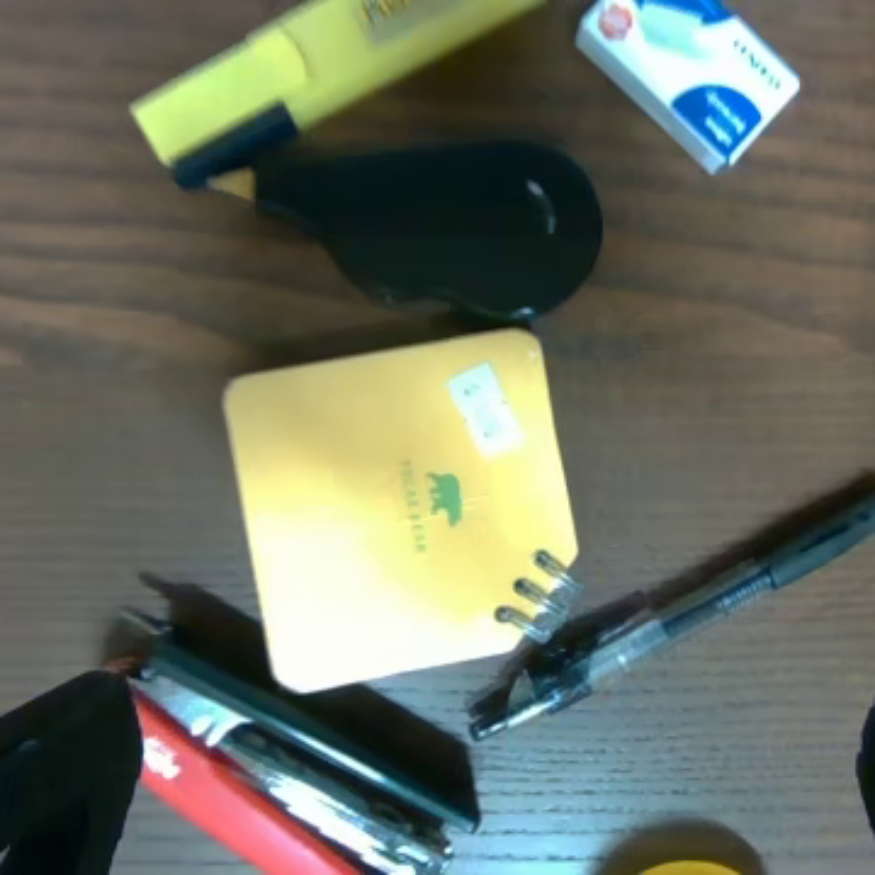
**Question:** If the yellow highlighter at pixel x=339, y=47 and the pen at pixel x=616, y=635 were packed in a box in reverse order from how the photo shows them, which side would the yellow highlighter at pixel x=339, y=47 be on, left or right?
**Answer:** right

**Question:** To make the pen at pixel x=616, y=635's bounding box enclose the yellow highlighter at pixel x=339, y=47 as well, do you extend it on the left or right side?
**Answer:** left

